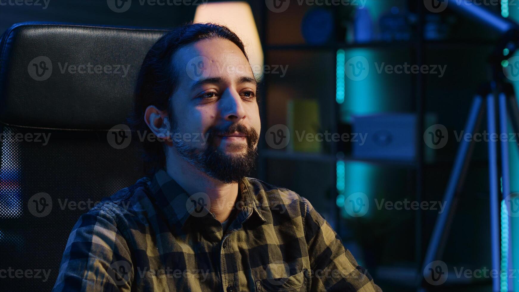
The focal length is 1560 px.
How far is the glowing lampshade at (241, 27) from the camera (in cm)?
358.9
